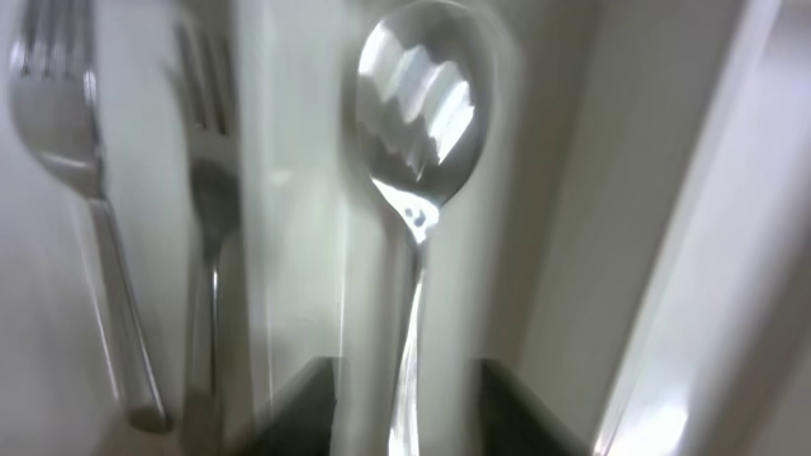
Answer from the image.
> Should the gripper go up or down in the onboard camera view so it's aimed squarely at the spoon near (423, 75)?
up
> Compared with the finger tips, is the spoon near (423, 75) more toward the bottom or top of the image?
top
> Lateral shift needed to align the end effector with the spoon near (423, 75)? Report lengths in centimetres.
right by 0.7 centimeters
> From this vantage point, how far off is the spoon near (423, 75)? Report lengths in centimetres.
12.8 centimeters
